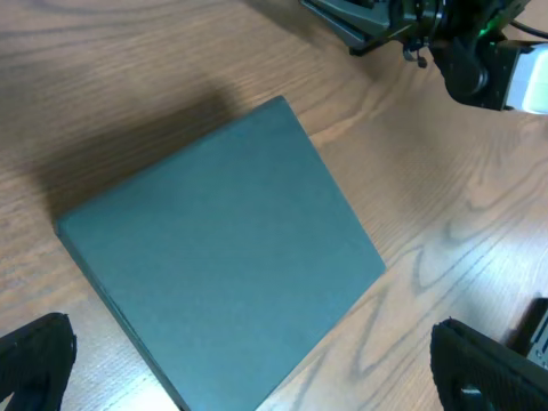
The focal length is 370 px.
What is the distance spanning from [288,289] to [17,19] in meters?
0.316

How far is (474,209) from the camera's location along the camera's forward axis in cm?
56.0

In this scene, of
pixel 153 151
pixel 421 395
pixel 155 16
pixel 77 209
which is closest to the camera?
pixel 77 209

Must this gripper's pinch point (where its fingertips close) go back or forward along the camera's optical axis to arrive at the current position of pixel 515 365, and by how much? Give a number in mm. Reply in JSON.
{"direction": "back", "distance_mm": 25}

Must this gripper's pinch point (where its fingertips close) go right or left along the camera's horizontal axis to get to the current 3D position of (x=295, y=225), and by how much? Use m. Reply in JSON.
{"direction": "right", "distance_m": 0.022}

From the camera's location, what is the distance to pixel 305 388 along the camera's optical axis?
366 mm

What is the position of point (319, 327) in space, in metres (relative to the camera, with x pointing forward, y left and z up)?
(0.287, -0.034, -0.094)

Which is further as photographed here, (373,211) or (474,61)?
(373,211)

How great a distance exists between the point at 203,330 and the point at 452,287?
1.260 ft

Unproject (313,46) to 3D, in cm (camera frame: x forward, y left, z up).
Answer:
(46.1, -4.8, 19.7)

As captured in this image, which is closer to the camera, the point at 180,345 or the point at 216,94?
the point at 180,345

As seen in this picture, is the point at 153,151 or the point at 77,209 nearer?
the point at 77,209

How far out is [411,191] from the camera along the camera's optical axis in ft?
1.638

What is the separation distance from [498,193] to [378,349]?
1.134ft

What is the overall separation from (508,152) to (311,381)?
20.38 inches

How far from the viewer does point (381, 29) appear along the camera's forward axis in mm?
337

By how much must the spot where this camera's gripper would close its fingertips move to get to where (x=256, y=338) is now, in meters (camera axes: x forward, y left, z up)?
(0.166, 0.007, -0.060)

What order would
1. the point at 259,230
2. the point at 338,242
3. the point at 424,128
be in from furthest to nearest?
the point at 424,128 > the point at 338,242 > the point at 259,230

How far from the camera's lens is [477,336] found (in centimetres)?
8.3

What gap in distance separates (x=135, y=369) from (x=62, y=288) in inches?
3.44

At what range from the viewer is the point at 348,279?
312 mm

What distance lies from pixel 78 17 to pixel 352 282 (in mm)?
336

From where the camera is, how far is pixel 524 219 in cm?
62.2

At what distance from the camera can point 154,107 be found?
0.344m

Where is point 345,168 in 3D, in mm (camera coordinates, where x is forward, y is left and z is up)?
(448, -84, 44)

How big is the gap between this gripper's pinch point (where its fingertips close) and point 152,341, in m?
0.158

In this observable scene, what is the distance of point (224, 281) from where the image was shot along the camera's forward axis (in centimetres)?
25.8
